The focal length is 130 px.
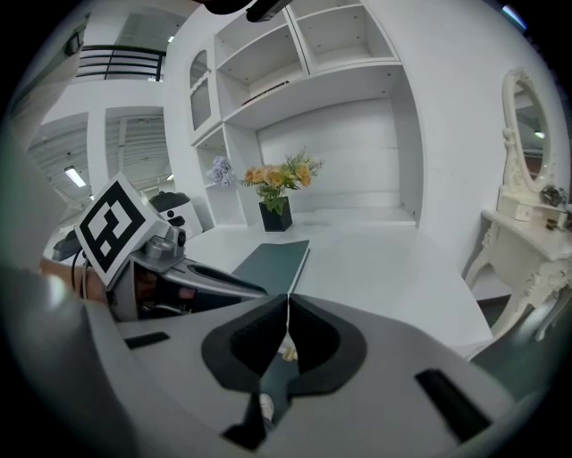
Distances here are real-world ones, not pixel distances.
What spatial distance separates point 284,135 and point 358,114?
14.87 inches

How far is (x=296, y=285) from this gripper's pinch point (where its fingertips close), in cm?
14.5

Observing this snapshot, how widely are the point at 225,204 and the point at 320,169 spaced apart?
62.2 cm

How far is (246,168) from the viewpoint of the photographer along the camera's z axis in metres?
0.625

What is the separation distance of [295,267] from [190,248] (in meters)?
0.519

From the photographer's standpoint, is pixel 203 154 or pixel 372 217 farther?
pixel 203 154

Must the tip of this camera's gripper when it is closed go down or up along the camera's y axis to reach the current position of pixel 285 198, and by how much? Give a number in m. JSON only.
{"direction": "up", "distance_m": 0.167}

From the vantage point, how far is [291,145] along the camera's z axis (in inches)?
25.05

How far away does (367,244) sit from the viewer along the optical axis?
320 mm

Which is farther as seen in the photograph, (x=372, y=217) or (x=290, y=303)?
(x=372, y=217)

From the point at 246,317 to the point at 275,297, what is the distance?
3.6 cm

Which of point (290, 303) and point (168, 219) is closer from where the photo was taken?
point (290, 303)

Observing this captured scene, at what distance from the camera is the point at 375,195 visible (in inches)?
21.50

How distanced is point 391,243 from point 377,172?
38.8 centimetres

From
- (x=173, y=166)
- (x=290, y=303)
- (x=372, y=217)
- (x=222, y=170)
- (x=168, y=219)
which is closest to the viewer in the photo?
(x=290, y=303)

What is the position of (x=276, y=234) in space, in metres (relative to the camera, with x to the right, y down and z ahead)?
(-0.045, 0.023, 0.489)

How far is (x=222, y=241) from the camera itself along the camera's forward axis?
0.531 meters

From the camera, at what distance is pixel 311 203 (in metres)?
0.704

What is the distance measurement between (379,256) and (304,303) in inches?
10.47

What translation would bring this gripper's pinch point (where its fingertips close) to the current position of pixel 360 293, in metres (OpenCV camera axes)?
(0.126, 0.056, 0.089)

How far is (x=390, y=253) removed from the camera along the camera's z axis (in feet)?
0.873

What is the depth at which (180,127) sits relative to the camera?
0.951 m

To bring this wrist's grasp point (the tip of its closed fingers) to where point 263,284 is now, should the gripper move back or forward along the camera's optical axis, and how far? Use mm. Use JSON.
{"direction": "forward", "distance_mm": 135}

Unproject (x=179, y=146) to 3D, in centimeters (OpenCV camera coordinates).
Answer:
(-116.7, -87.7, 106.1)

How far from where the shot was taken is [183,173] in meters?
1.183

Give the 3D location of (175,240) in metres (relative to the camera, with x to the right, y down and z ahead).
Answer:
(-0.124, 0.013, 0.122)

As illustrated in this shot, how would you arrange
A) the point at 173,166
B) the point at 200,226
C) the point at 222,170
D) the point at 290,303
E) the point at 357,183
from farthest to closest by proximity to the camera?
the point at 173,166, the point at 200,226, the point at 357,183, the point at 222,170, the point at 290,303
